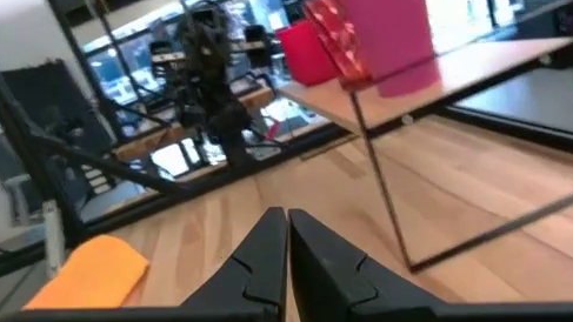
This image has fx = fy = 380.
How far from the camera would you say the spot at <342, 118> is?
37.5 centimetres
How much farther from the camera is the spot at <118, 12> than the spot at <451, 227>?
421.5 centimetres
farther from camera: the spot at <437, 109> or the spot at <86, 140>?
the spot at <86, 140>
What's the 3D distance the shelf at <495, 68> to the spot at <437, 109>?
6.6 centimetres
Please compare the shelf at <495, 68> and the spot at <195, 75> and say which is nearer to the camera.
the shelf at <495, 68>
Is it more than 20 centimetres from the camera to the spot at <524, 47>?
yes
